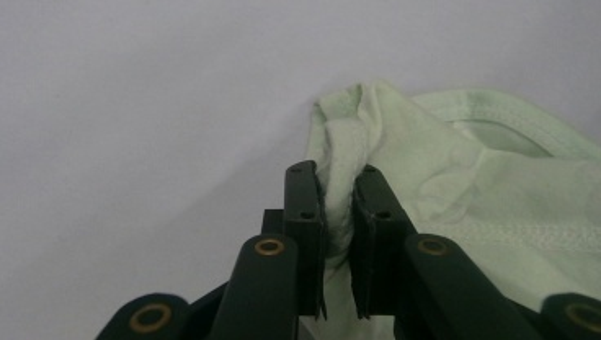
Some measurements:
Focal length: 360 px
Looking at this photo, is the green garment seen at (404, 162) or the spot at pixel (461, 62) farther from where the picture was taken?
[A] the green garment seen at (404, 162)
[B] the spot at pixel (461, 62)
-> [B]
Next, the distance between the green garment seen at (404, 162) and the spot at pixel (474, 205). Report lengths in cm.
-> 2.0cm.
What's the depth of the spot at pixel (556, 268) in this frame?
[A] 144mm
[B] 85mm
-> [B]
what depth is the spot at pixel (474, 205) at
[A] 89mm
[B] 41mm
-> [A]
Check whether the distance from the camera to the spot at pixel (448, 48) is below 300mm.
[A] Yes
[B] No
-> [A]
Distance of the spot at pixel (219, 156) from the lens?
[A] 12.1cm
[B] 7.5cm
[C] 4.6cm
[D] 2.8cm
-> [A]
